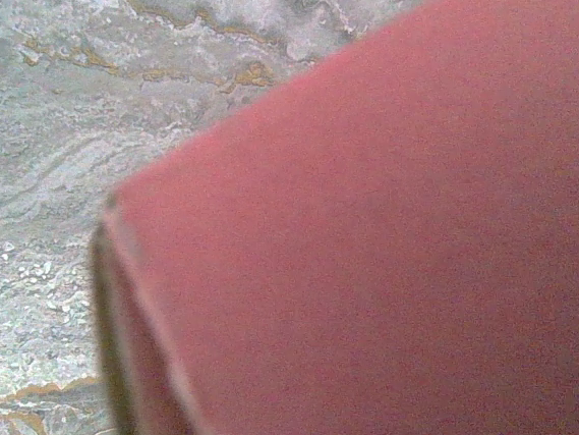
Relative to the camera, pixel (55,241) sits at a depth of 127 mm.
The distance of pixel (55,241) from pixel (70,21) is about 65 mm.
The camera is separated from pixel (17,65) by 117 mm.
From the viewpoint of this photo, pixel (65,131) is 121 mm away.
